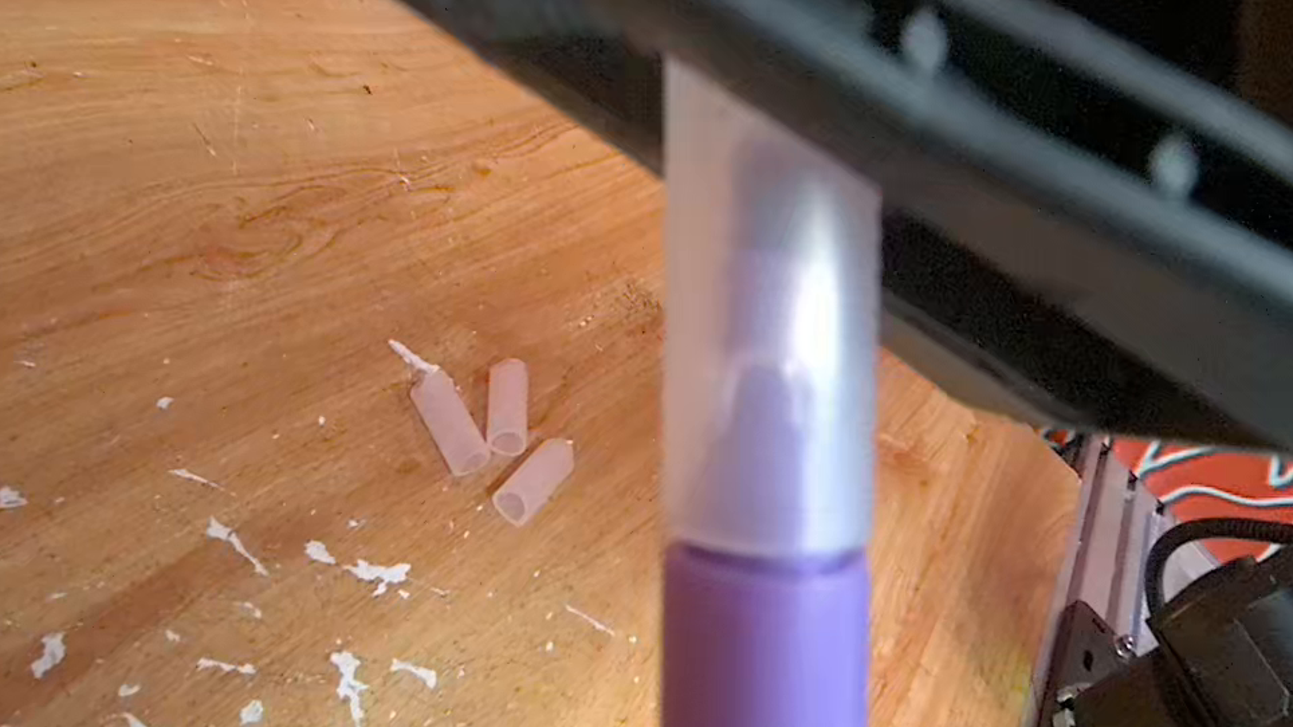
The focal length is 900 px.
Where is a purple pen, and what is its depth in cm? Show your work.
Location: (796, 648)
Endpoints: (664, 634), (868, 637)
Apparent span = sqrt((868 - 664)**2 + (637 - 634)**2) = 204 px
True span ~ 1.4 cm
Distance from the camera = focal length * true span / apparent span = 900 * 1.4 / 204 = 6.2 cm
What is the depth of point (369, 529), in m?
0.300
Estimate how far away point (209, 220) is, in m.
0.339
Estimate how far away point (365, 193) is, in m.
0.398
